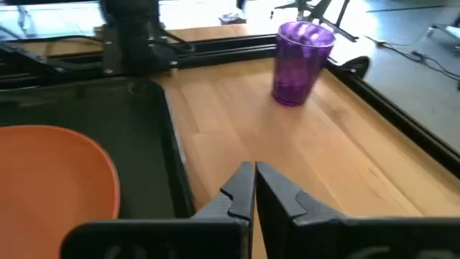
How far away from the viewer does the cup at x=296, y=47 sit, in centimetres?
34.1

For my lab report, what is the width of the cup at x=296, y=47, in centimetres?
7.2

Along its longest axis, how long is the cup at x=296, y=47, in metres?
0.138

